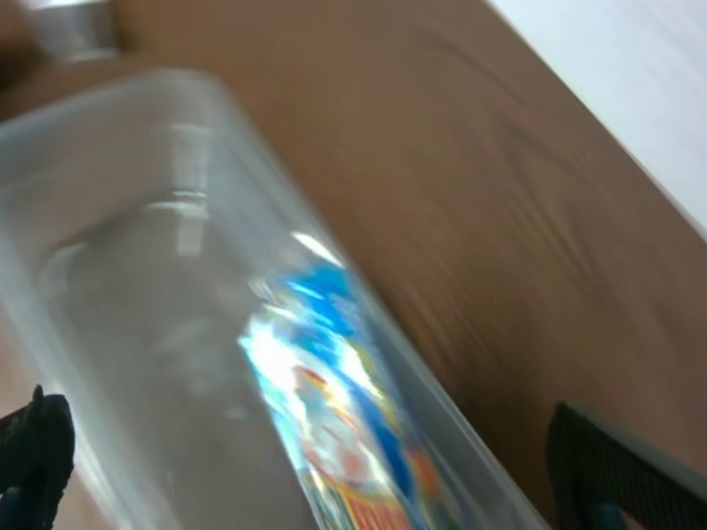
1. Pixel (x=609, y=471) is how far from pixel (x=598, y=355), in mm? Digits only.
321
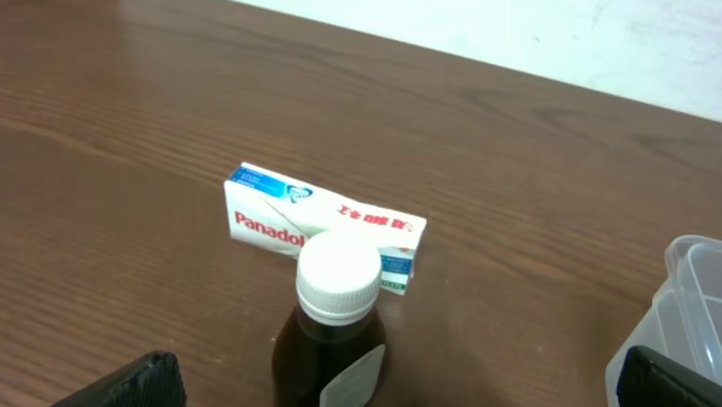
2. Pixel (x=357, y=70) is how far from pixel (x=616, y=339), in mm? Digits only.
377
